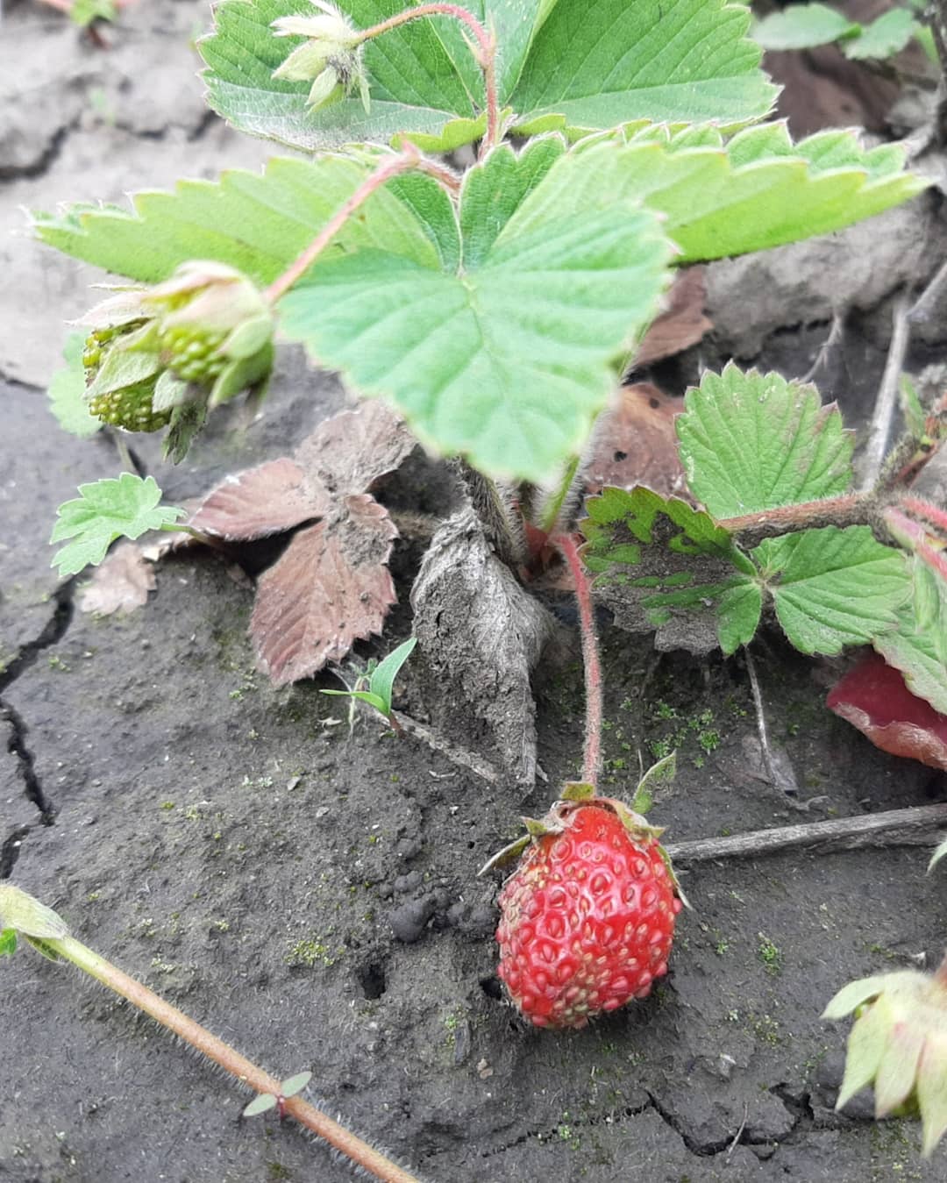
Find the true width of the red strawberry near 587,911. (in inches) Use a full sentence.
For the red strawberry near 587,911, the width is 0.8 in.
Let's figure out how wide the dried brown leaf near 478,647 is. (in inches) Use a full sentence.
The dried brown leaf near 478,647 is approximately 0.7 in in width.
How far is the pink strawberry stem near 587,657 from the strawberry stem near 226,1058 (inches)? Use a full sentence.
Between the pink strawberry stem near 587,657 and the strawberry stem near 226,1058, the distance is 2.7 in.
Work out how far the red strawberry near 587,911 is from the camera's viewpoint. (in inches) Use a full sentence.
The camera sees the red strawberry near 587,911 at a depth of 6.9 in.
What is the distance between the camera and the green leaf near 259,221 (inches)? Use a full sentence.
The range from the camera to the green leaf near 259,221 is 6.4 in.
